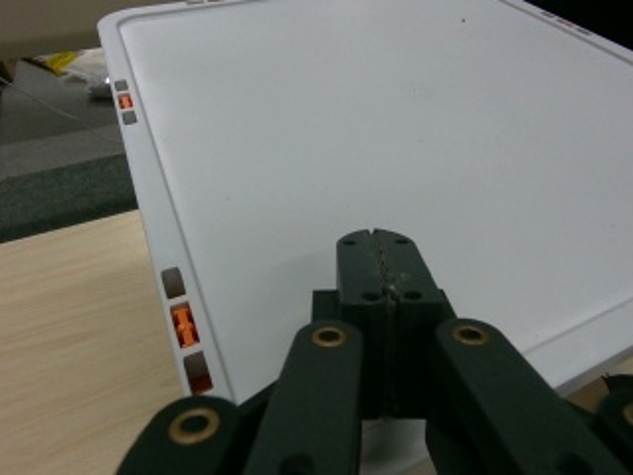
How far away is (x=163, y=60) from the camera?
20.4 centimetres

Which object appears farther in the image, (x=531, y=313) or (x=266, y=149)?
(x=266, y=149)

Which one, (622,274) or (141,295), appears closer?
(622,274)

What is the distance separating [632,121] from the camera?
0.17 m

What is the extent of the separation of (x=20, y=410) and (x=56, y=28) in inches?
51.56

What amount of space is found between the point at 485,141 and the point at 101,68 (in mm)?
2013

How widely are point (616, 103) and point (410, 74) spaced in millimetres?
92

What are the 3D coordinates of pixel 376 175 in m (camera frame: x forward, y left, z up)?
(0.150, -0.021, 0.022)

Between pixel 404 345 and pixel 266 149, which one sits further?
pixel 266 149

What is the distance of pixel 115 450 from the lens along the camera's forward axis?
0.24 m

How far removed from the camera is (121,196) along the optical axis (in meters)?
1.33

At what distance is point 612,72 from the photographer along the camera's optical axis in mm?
202

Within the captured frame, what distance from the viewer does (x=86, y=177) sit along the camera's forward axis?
139.9 centimetres

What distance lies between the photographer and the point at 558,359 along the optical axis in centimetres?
8.5

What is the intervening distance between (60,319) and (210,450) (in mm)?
300

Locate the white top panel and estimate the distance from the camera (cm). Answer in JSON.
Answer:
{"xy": [471, 149], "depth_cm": 16.3}

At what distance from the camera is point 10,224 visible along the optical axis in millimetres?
1249

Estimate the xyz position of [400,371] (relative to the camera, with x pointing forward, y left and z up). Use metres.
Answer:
(0.077, -0.015, -0.024)
